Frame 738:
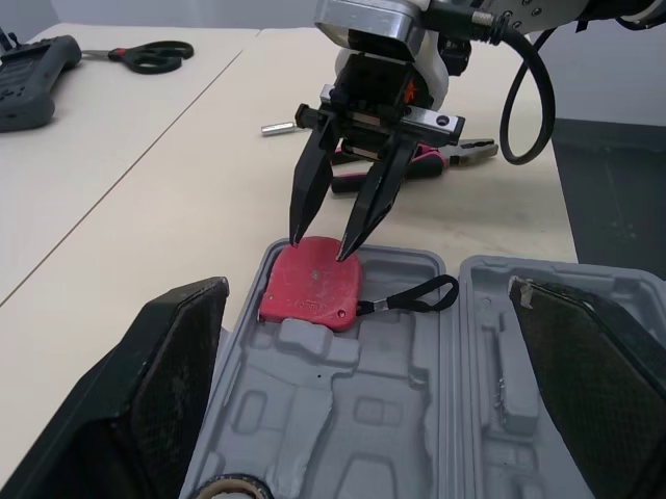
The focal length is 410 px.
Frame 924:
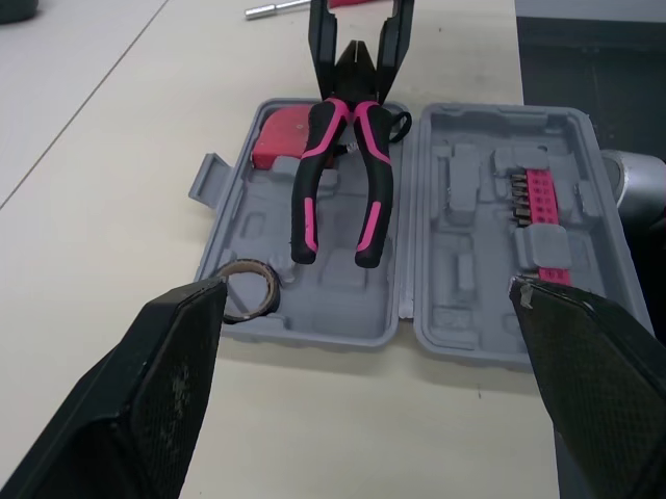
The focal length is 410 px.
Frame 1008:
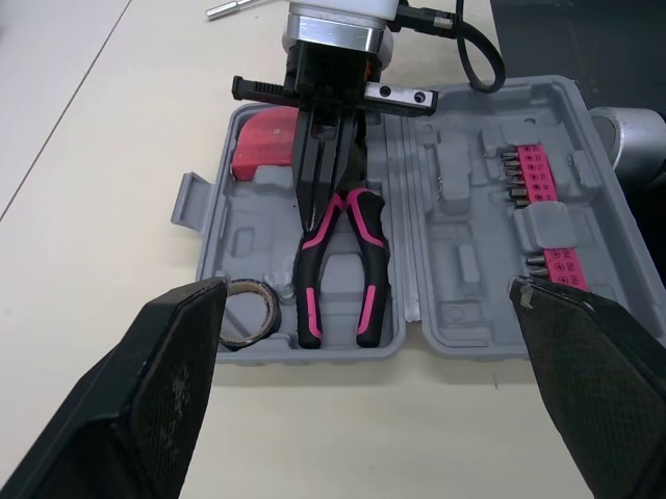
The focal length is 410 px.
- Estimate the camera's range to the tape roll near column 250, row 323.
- Around 0.230 m
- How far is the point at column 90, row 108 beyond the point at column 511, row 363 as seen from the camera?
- Around 0.161 m
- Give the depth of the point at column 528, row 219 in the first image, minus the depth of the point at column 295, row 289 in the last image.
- 0.079 m
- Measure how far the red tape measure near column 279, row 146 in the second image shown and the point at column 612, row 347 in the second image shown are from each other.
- Around 0.259 m
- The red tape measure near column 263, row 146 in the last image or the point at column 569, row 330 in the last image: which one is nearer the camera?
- The point at column 569, row 330 in the last image
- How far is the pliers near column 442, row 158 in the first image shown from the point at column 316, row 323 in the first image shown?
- Around 0.199 m
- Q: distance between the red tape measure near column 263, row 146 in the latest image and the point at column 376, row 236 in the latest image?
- Around 0.109 m
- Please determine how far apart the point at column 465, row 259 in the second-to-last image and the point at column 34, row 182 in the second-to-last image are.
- Around 0.336 m
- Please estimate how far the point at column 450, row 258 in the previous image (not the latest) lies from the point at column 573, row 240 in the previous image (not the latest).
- Around 0.078 m
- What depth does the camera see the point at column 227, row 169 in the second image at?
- Around 0.281 m
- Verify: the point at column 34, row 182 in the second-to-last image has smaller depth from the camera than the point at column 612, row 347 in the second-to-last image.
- No
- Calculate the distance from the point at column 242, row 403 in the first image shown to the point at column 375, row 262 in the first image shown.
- Around 0.118 m
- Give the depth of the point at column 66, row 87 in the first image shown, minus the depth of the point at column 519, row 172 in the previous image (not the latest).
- 0.254 m
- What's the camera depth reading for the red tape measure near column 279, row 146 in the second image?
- Around 0.292 m
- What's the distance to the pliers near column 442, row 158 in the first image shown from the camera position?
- Around 0.354 m
